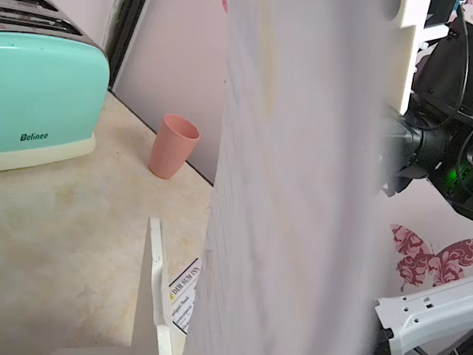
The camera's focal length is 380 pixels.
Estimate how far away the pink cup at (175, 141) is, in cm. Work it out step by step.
True size ~ 12.1 cm
Edges: (162, 177), (185, 118)
Size in the image = sqrt((185 - 162)**2 + (177 - 118)**2) = 63 px
Depth = focal length * true size / size in the image = 380 * 12.1 / 63 = 73.0 cm
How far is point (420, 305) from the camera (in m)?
0.491
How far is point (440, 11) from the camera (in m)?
0.240
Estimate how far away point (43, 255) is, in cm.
49.8
